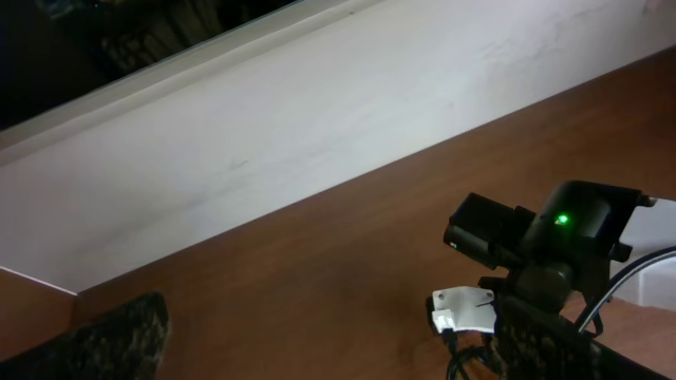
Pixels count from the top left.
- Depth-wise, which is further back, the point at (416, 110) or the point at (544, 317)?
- Farther: the point at (416, 110)
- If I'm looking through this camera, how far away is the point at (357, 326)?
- It's roughly 60.4 centimetres from the lens.
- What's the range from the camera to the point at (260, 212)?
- That's 79.7 centimetres.
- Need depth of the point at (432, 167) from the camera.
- Roughly 76.8 centimetres from the viewpoint.
